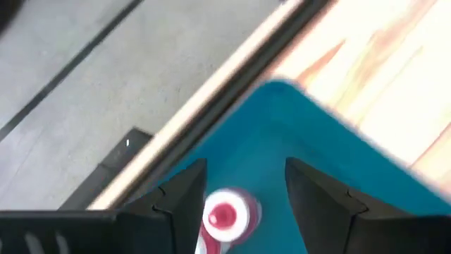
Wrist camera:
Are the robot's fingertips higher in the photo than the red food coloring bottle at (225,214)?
Yes.
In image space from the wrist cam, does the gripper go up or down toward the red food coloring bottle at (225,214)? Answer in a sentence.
As shown by the wrist cam, the gripper reaches the red food coloring bottle at (225,214) in aim by moving down.
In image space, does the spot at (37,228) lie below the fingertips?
Yes.
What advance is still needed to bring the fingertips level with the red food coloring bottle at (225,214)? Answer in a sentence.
The approach-axis offset between the TCP and the red food coloring bottle at (225,214) is 0.3 inches.
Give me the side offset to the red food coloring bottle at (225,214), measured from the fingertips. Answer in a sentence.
The left-right offset of the red food coloring bottle at (225,214) with respect to the end effector is 0.4 inches to the left.
